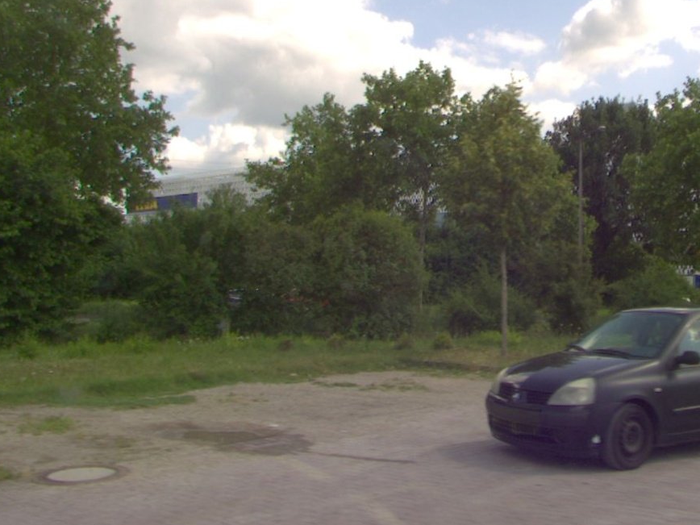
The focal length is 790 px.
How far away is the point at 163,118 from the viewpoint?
99.2 ft

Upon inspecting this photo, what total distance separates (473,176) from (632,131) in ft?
154

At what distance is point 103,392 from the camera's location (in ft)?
39.3

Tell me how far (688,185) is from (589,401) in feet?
102

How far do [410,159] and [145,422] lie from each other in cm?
2267

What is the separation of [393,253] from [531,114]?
29.1ft

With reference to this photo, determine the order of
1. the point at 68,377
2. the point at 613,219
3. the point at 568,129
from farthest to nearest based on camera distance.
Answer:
the point at 568,129 → the point at 613,219 → the point at 68,377

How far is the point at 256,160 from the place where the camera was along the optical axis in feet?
162

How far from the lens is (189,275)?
22537 mm

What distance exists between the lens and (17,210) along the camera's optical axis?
66.6ft

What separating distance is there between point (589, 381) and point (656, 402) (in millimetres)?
619

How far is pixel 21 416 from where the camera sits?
32.2ft

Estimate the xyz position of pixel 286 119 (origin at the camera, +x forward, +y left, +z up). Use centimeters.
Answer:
(4998, 369, 843)

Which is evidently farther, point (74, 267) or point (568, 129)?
point (568, 129)

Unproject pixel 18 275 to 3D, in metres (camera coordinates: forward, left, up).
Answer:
(21.02, 8.06, -0.31)

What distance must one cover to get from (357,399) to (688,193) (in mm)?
29659

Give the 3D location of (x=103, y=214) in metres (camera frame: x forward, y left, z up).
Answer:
(23.20, 6.67, 1.26)

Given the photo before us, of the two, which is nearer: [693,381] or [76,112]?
[693,381]

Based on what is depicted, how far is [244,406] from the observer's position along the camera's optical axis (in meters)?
10.6

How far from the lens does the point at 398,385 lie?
13030 millimetres

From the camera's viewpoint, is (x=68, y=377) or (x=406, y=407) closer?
(x=406, y=407)

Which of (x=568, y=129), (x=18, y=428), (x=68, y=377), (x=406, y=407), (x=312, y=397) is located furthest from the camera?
(x=568, y=129)

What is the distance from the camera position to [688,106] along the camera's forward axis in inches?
1322
